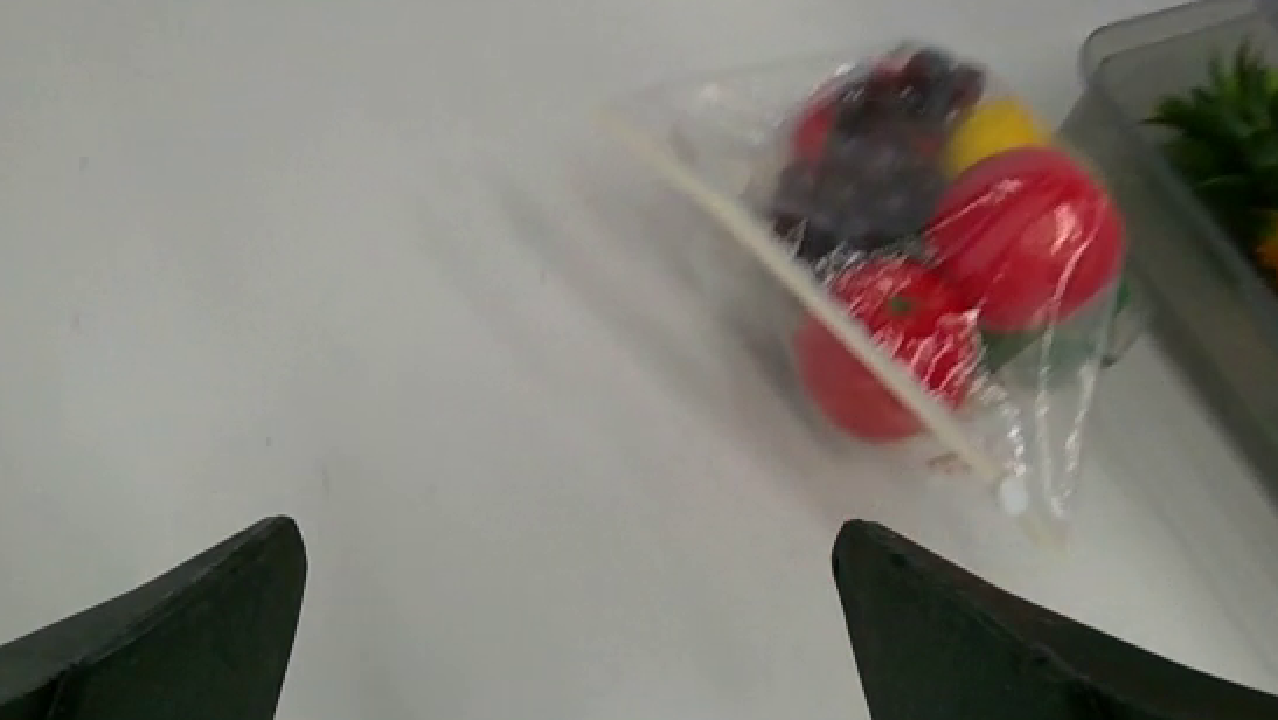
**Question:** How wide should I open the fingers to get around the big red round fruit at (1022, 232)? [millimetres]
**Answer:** 70 millimetres

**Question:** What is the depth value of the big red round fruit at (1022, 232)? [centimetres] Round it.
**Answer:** 37 centimetres

